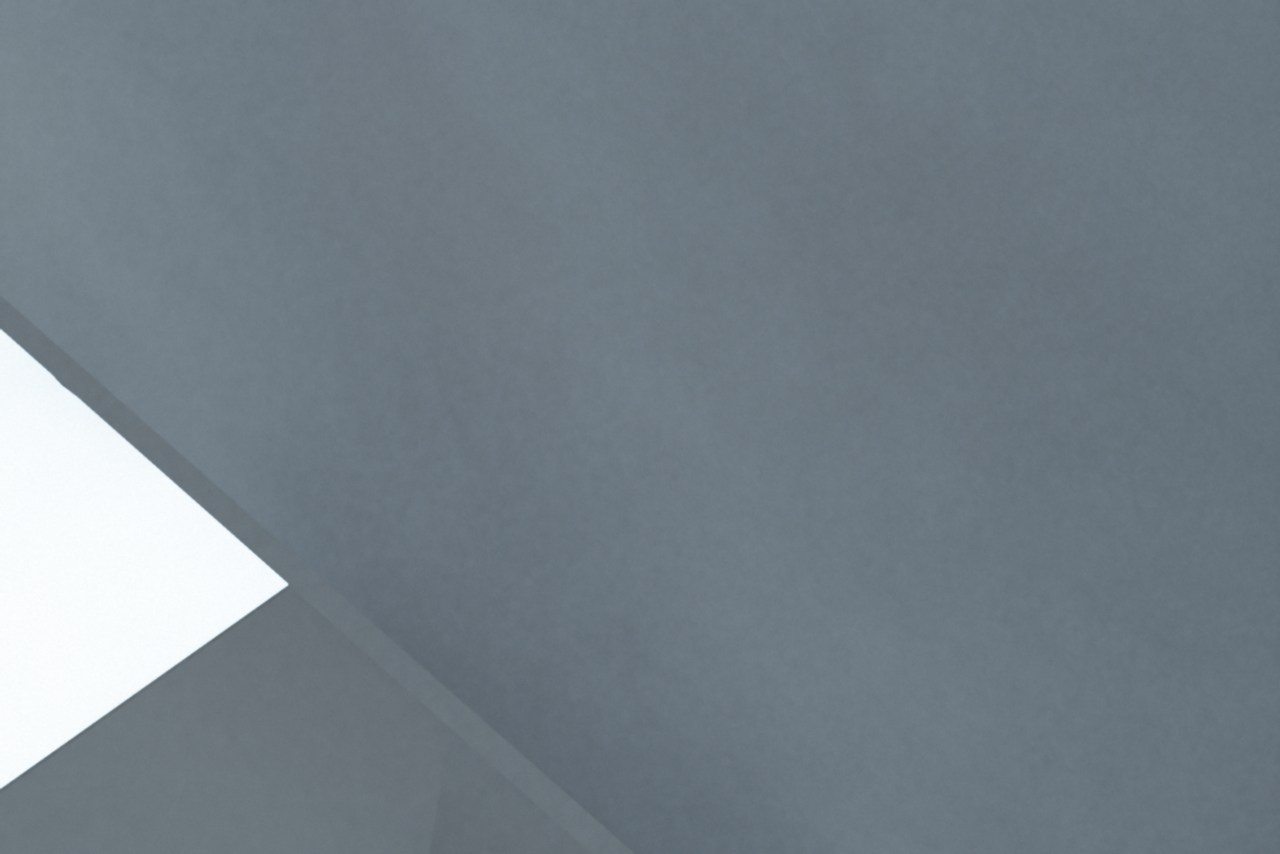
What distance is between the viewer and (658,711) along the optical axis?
608 millimetres

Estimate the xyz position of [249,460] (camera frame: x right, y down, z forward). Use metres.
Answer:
(-0.072, 0.006, 0.665)

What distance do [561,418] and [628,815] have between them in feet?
0.285

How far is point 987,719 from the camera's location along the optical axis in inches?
21.36

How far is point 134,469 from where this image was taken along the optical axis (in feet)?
2.680

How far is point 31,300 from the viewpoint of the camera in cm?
69.3

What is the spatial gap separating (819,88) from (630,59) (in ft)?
0.124

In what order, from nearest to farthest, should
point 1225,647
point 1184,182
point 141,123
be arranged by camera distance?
point 1184,182 → point 1225,647 → point 141,123

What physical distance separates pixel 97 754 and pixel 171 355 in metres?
0.124

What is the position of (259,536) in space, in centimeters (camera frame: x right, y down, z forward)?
(-7.2, 2.1, 67.8)

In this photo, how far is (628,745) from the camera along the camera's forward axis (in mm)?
621

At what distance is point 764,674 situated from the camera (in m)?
0.579

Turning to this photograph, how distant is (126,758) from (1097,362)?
330mm

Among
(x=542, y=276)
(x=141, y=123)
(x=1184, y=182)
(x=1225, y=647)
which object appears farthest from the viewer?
(x=141, y=123)

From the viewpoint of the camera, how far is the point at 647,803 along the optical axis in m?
0.626

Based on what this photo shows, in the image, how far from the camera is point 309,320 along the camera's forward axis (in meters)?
0.623

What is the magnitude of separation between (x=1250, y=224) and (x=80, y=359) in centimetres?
30.5

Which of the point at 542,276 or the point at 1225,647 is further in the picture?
the point at 542,276

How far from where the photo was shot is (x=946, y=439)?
1.688 ft

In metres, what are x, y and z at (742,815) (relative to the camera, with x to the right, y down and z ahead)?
(0.017, 0.066, 0.606)

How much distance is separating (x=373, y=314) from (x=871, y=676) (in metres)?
0.111

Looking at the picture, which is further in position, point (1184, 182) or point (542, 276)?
point (542, 276)
